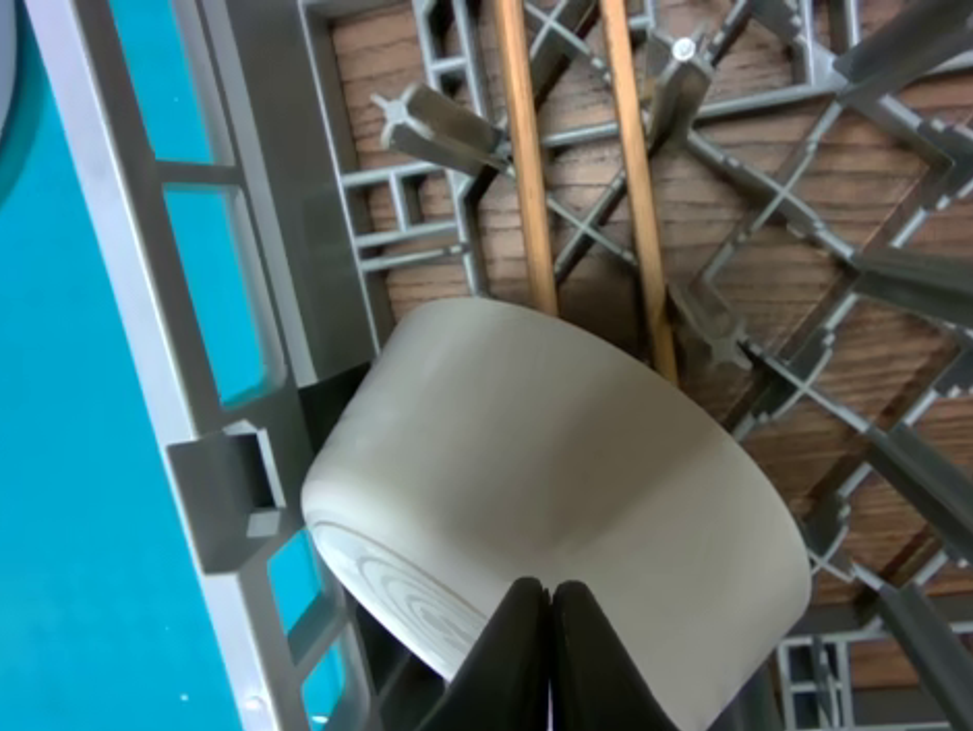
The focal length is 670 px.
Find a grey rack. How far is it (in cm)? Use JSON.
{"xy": [926, 311], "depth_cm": 14.8}
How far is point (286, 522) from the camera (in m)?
0.155
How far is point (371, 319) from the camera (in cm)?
21.5
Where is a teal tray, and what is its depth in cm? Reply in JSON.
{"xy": [36, 456], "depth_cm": 25.5}
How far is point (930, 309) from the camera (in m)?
0.146
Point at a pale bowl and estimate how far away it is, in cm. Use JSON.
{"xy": [574, 487], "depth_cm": 11.9}
